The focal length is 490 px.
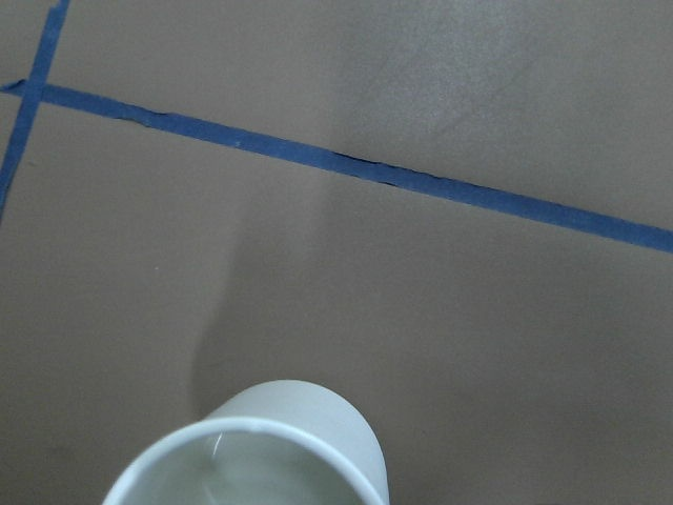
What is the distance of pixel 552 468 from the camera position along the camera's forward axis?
220mm

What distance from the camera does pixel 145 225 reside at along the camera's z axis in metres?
0.241

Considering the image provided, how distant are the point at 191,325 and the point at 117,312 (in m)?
0.038

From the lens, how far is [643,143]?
226 millimetres

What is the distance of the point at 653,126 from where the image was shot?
22.7cm

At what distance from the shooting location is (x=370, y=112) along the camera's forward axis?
0.237 meters

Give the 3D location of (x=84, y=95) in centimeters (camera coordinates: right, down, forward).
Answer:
(-12.9, -7.9, 24.7)

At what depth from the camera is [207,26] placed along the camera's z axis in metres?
0.245

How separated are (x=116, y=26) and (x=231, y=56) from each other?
0.063 meters

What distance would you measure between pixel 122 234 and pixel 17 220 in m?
0.056

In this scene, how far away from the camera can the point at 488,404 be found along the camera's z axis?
0.734 ft

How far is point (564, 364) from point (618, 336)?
2.8 cm

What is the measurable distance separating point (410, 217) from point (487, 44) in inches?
3.61

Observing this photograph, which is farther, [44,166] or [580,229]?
[44,166]

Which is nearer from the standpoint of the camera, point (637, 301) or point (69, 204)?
point (637, 301)

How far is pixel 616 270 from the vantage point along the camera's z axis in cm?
22.3

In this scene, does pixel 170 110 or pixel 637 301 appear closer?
pixel 637 301

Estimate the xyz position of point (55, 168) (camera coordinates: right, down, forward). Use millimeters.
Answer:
(-143, -42, 246)

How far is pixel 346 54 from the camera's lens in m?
0.239

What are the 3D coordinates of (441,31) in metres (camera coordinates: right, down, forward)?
(0.050, -0.107, 0.237)

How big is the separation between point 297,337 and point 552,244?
12.7 centimetres
